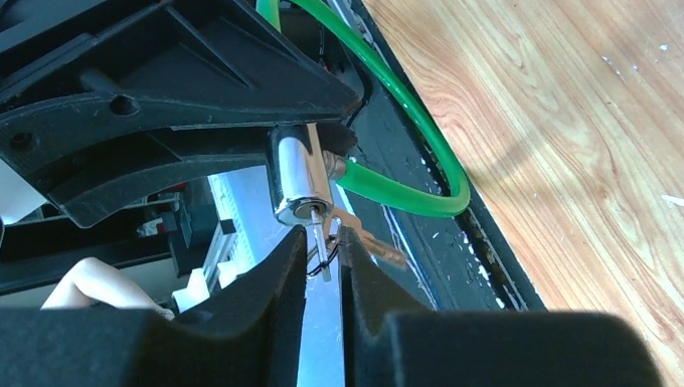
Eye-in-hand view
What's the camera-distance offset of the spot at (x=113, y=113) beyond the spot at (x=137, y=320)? 11.2 cm
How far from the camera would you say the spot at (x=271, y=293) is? 8.6 cm
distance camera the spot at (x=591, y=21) 22.0 cm
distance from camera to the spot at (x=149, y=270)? 416.8 cm
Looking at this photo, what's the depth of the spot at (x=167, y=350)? 3.8 cm
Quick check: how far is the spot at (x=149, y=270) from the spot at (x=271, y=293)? 453.4 cm
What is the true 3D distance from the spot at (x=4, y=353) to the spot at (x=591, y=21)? 26.4 cm
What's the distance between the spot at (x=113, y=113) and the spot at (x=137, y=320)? 13.3 cm
